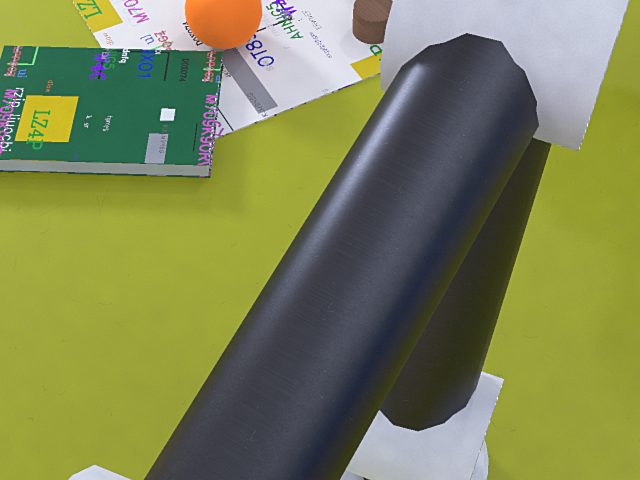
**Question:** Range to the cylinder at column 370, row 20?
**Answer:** 1.07 meters.

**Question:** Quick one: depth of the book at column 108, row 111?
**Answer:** 1.01 meters.

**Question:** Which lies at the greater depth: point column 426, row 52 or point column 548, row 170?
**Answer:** Point column 548, row 170.

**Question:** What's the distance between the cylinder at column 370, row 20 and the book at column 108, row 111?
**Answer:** 0.29 meters.

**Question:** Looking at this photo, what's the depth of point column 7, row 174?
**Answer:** 0.99 meters.

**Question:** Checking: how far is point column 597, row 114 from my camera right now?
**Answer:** 1.04 meters.

